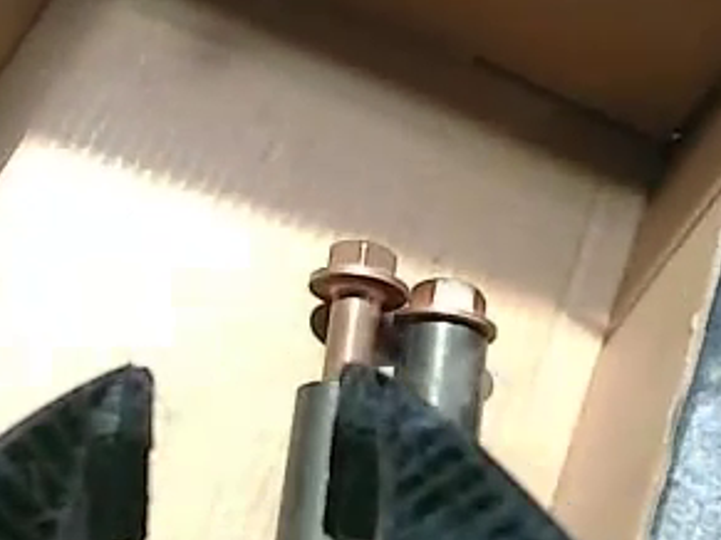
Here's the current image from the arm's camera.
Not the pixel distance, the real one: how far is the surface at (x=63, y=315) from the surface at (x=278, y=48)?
8 centimeters
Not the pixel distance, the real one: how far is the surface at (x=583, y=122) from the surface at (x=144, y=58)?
11 centimeters
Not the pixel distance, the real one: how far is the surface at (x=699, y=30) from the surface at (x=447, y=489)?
16 centimeters
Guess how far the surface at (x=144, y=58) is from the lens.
26 centimeters
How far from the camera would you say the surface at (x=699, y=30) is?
24 centimeters
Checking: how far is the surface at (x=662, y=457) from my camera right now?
19 centimeters
